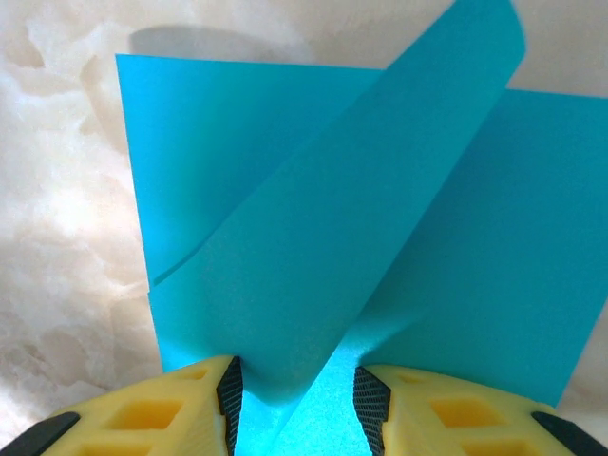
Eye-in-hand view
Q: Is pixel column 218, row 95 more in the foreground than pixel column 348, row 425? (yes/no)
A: Yes.
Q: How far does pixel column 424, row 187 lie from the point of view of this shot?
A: ~0.067 meters.
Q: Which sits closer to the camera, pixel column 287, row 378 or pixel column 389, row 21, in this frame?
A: Pixel column 389, row 21.
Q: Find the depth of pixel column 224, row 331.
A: ~0.095 meters.
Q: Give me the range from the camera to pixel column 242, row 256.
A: ~0.086 meters.
